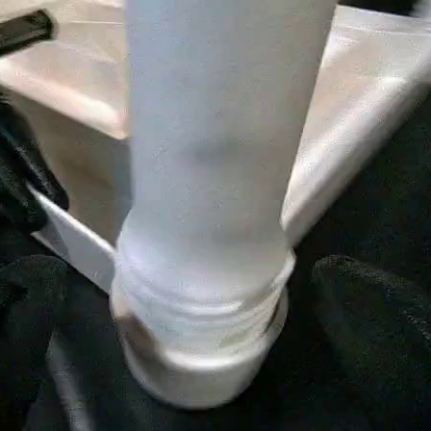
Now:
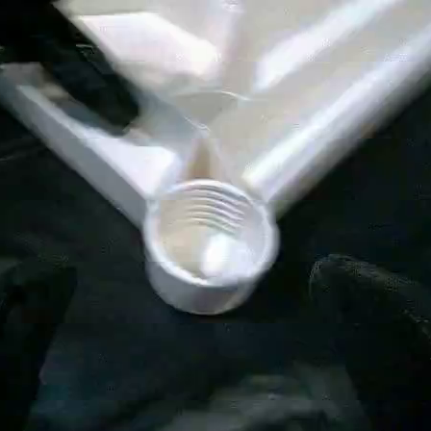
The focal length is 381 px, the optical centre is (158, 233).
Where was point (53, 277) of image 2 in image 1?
on the gripper
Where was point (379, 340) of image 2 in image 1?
on the gripper
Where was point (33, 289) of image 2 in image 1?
on the gripper
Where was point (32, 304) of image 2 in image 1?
on the gripper
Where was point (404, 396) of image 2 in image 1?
on the gripper
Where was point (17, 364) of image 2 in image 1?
on the gripper
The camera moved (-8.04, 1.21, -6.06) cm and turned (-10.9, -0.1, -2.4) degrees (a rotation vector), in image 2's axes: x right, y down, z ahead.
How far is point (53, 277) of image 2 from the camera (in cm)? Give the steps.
Match in image 1: it moves with the camera, so can't triangulate
Estimated depth ≈ 9.1 cm
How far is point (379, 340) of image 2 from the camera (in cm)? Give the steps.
Match in image 1: it moves with the camera, so can't triangulate
Estimated depth ≈ 7.0 cm
